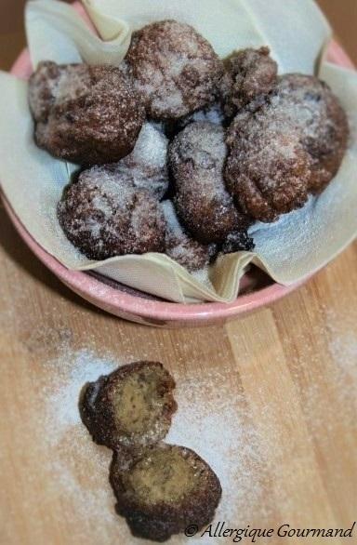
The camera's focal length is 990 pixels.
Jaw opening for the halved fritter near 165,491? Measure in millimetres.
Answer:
47
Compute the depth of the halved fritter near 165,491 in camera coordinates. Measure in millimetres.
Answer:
432
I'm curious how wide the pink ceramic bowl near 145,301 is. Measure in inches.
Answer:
5.4
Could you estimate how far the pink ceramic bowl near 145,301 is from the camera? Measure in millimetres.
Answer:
406
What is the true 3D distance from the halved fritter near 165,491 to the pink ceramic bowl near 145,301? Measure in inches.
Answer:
3.5
